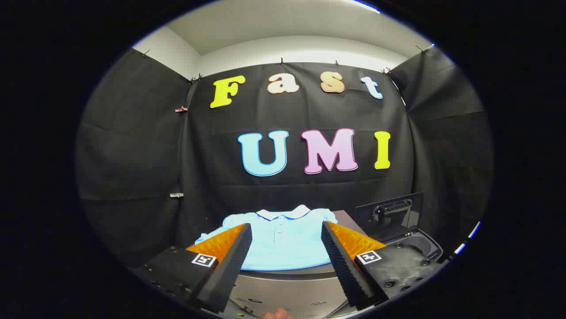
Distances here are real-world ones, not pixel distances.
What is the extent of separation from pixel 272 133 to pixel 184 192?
759mm

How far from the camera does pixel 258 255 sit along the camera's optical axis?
19.8 centimetres

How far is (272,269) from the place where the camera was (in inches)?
6.27

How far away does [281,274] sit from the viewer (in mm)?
153

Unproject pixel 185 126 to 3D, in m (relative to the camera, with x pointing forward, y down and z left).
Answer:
(0.828, -0.322, 0.725)

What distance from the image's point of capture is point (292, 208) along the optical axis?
91.4cm

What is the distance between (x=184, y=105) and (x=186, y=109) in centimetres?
6.2

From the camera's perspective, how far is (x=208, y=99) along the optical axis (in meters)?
0.869

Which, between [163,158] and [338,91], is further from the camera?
[338,91]

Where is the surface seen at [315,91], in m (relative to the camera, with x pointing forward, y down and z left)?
(0.901, -0.603, -0.207)

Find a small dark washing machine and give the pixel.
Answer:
(419, 246)

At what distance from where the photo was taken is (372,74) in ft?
2.916

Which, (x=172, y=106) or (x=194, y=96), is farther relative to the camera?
(x=194, y=96)

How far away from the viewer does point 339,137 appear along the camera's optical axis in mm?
907

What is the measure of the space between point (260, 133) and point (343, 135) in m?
0.553

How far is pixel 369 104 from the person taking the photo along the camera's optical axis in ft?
2.930

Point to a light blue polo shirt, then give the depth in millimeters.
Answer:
[283, 241], 248 millimeters

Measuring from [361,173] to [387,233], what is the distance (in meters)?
0.567
